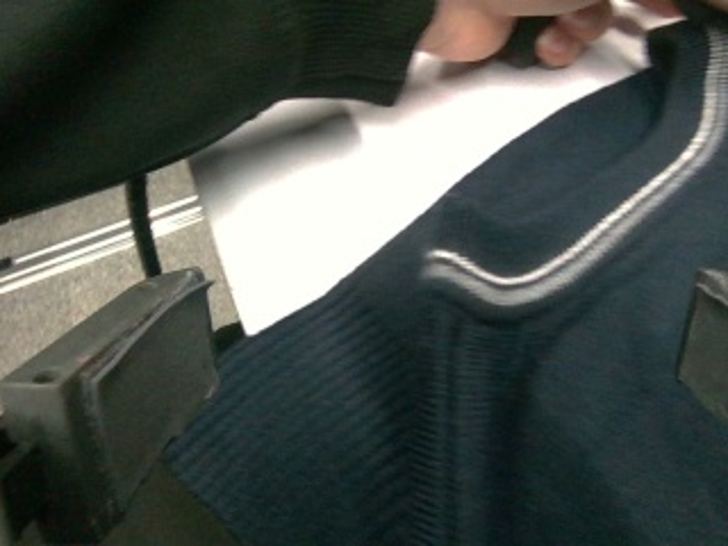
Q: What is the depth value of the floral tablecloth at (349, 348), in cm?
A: This image doesn't seem to have a floral tablecloth in it.
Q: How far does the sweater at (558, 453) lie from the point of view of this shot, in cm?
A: 12.4 cm
